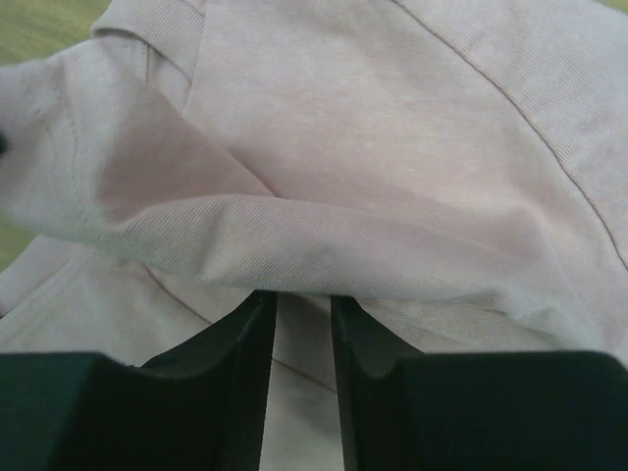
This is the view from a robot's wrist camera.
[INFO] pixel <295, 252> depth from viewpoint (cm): 10.4
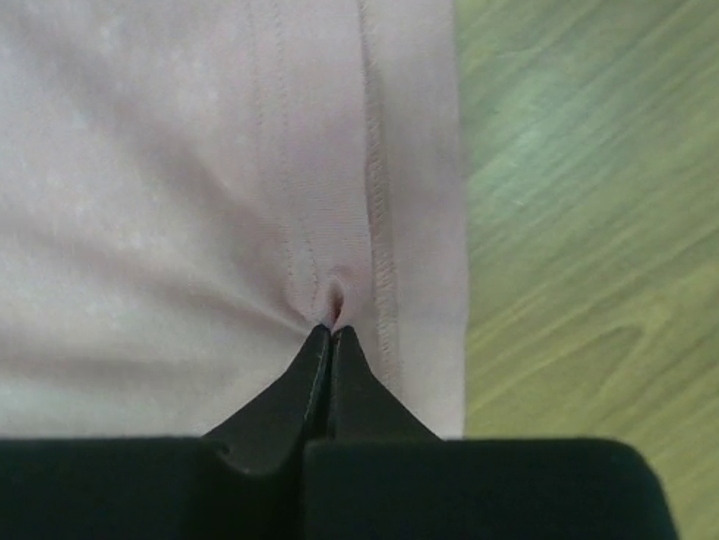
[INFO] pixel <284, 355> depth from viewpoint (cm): 16.6
